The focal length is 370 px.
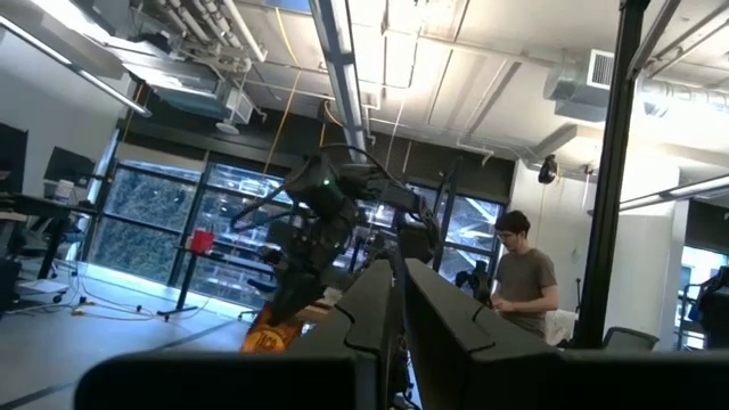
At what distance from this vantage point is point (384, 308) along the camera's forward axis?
0.240ft

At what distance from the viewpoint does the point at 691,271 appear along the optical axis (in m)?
3.982

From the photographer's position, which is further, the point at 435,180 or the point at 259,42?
the point at 435,180

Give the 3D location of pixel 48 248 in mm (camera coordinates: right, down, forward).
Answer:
(-3385, 429, 3886)

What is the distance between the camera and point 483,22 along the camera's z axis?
2.564m

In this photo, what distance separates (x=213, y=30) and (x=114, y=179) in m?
2.858

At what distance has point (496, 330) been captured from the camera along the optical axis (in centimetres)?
6.5

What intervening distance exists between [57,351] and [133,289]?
81.08 inches

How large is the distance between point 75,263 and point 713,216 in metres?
7.623

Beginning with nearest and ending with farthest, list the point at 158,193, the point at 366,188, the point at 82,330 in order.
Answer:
1. the point at 366,188
2. the point at 82,330
3. the point at 158,193

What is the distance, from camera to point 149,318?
3896mm

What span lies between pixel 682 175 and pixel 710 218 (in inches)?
42.80

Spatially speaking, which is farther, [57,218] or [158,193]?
[158,193]

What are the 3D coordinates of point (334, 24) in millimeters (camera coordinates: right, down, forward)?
(-212, -1208, 2414)

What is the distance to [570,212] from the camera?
414.4cm

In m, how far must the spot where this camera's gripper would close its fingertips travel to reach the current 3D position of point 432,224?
0.660

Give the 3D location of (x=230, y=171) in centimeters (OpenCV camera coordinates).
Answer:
(-177.5, -48.4, 481.3)

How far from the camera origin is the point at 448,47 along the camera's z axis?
281.5 cm

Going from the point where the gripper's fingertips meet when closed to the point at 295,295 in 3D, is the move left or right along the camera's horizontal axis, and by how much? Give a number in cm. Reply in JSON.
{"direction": "left", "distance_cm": 10.5}

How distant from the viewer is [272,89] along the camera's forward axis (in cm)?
428.1

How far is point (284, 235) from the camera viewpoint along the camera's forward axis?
0.485 meters

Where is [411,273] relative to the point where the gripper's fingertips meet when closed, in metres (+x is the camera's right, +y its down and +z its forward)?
(0.001, -0.003, -0.016)

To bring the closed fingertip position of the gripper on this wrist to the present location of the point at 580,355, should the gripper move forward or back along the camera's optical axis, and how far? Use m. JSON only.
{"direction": "back", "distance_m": 0.074}

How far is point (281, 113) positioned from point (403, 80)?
2059 mm

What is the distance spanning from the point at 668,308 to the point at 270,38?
14.616 ft

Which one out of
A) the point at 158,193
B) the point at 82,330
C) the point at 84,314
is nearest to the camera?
the point at 82,330

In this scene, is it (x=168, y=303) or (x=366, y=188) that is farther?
(x=168, y=303)
